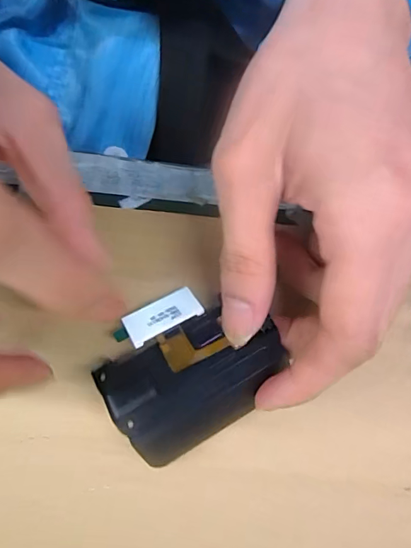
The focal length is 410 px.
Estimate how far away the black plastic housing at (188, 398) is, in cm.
16.1
